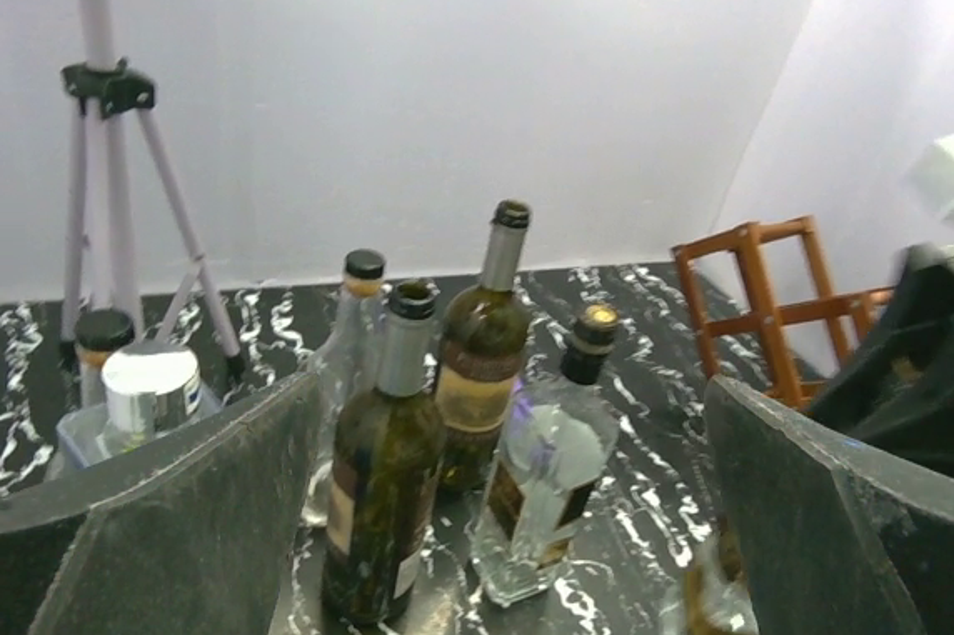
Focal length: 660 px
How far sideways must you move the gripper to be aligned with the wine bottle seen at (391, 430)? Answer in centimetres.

Estimate: 8.1 centimetres left.

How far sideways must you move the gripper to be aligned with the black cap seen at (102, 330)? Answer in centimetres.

Estimate: 22.6 centimetres left.

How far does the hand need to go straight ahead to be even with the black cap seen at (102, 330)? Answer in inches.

About 5.3 inches.

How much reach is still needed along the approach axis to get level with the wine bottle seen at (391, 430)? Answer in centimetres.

I'd say 12.4 centimetres.

